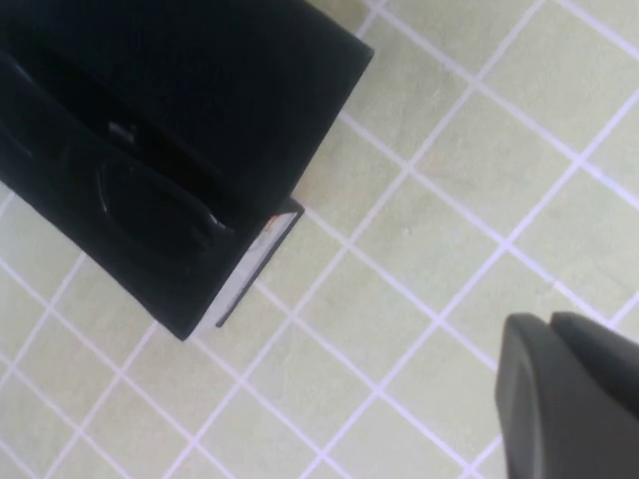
Report the depth value at the case near column 230, row 70. Reply in plain English.
=> The camera is 20.9 cm from the case near column 230, row 70.
point column 268, row 87 further than 30 cm from cam
Answer yes or no.
=> no
Point column 548, row 333 — depth? Reply in plain English.
=> The camera is 10.7 cm from point column 548, row 333.
What distance separates point column 340, row 54 from the camera? Reply in plain English.
=> Estimated at 19.3 cm.
Depth-wise, which is further back, point column 94, row 315 or point column 157, row 18? Reply in plain English.
=> Point column 94, row 315.
